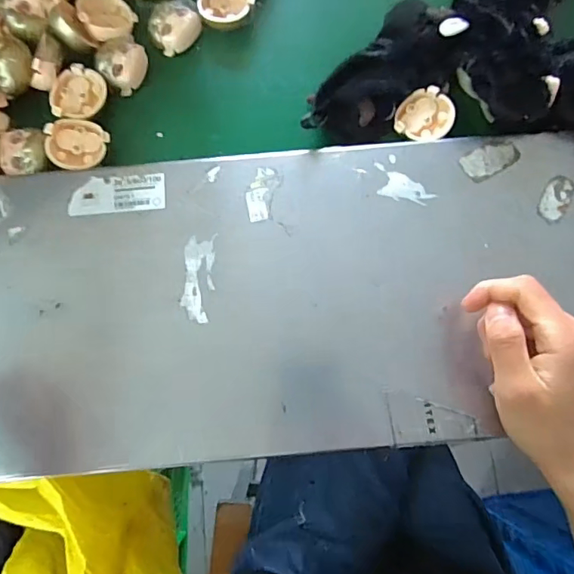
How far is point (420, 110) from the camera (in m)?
0.430
